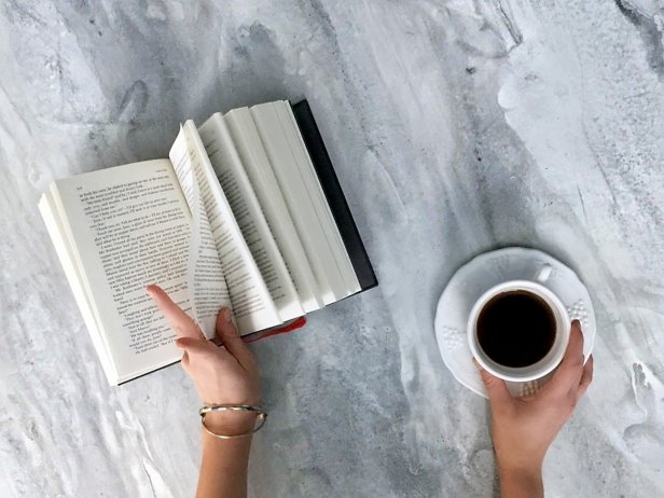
In this image, the depth of the white coffee cup is roughly 899 millimetres.
Looking through the camera, the open book is about 897 millimetres away.
From the look of it, the white saucer is 931 millimetres from the camera.
In camera coordinates, the gold bangle bracelet at <233, 409> has a depth of 932 millimetres.
Seen from the camera, the white book page at <128, 257> lies at a depth of 894 millimetres.
The camera sees the spot at <111, 196> at a depth of 897 millimetres.
